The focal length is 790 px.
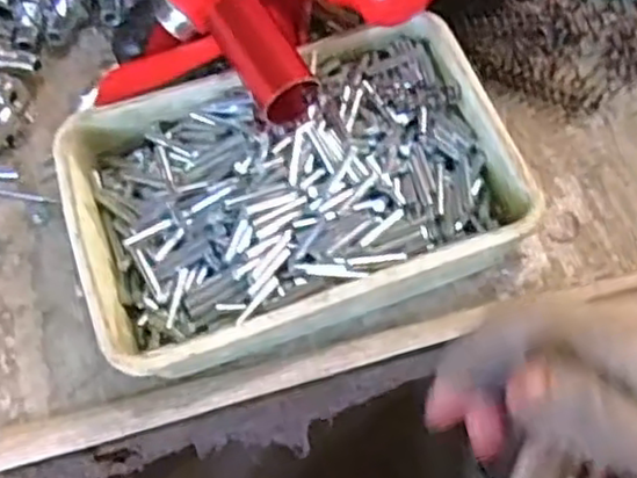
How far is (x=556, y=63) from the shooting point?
425 millimetres

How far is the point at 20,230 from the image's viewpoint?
15.91 inches

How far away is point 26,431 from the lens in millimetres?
345

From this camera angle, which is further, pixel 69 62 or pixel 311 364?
pixel 69 62

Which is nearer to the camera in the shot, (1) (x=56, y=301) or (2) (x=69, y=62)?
(1) (x=56, y=301)

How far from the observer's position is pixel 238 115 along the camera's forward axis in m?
0.387

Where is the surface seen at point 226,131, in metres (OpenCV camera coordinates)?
(-0.044, -0.052, 0.380)

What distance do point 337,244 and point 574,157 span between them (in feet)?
0.455

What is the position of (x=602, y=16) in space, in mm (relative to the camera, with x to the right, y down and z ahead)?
(157, -123, 433)

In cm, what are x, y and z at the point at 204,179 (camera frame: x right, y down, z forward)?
(-5.2, -2.8, 36.4)

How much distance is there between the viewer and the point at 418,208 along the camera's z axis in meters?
0.363

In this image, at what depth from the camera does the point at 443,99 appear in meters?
0.387

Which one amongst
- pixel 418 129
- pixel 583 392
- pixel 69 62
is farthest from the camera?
pixel 69 62

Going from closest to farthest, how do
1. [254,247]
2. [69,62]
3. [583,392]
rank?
[583,392] → [254,247] → [69,62]

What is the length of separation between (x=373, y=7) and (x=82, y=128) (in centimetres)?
15.1

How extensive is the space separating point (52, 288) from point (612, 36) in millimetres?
324

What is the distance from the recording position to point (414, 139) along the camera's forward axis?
0.378 m

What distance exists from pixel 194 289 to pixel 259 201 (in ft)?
0.160

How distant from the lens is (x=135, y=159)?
388 millimetres

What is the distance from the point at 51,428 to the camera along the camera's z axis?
1.134ft

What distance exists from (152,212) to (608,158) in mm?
227

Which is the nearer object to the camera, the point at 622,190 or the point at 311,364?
the point at 311,364

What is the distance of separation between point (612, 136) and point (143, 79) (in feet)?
0.795
